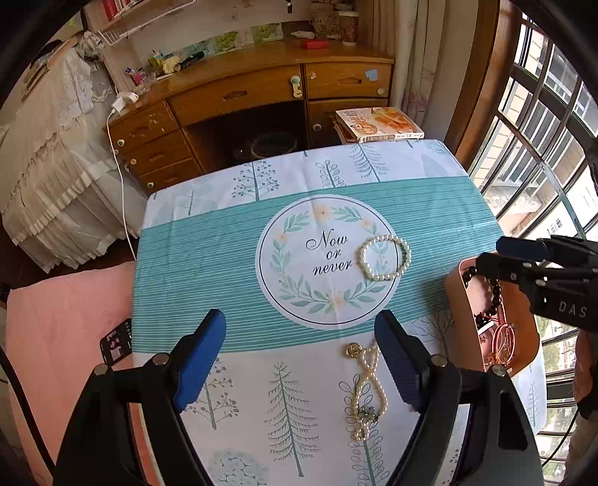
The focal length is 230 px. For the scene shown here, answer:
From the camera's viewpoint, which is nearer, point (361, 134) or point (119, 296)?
point (119, 296)

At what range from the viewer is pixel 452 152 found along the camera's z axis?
0.649 m

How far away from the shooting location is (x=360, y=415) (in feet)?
0.703

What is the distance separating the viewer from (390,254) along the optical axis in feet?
1.000

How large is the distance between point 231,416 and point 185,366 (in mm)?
228

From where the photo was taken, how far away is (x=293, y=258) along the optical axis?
317 mm

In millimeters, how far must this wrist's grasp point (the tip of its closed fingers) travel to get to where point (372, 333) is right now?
172

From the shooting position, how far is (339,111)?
641 mm

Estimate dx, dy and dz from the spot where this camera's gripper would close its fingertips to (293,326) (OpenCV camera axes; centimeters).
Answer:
(-0.5, 5.6, 14.5)

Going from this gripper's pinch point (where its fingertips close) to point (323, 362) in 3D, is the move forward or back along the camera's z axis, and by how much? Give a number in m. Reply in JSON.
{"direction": "forward", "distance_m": 0.122}

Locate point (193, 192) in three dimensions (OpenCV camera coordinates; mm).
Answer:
(-199, -117, 398)

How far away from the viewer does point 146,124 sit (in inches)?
25.72

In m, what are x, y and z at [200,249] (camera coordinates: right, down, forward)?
(-0.153, -0.007, 0.340)

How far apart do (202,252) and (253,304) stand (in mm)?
121

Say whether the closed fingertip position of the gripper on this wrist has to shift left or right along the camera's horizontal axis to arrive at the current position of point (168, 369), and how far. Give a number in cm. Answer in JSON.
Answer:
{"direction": "left", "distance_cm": 4.9}

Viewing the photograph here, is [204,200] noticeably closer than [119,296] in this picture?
Yes

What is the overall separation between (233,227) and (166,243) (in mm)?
129

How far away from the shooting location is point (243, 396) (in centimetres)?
24.0

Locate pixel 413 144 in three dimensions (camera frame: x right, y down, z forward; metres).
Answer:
(0.249, -0.235, 0.407)

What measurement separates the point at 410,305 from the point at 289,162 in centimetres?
31.9

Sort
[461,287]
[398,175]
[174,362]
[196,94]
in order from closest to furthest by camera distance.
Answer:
1. [174,362]
2. [461,287]
3. [398,175]
4. [196,94]

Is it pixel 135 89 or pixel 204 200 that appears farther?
pixel 135 89

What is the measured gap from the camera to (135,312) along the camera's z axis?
0.300m

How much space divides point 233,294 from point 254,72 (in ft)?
2.400

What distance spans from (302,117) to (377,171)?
66.0cm

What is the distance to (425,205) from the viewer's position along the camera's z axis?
0.335 meters

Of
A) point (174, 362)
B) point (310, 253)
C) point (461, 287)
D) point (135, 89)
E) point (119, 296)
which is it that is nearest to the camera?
point (174, 362)
